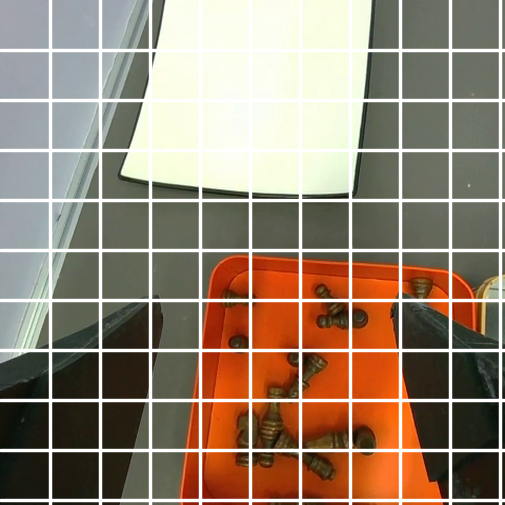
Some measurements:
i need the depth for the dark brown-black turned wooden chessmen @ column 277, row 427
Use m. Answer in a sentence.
Seen from the camera, the dark brown-black turned wooden chessmen @ column 277, row 427 lies at a depth of 0.306m.

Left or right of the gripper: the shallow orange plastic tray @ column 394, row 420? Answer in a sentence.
To grasp the shallow orange plastic tray @ column 394, row 420, the jaws have to slide right.

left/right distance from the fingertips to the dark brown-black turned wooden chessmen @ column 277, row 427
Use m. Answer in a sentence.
The TCP must translate sideways to align with the dark brown-black turned wooden chessmen @ column 277, row 427, by 0.002m right.

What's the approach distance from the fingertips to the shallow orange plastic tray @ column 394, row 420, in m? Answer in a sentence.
The gripper's remaining advance to be level with the shallow orange plastic tray @ column 394, row 420 is 0.021m.

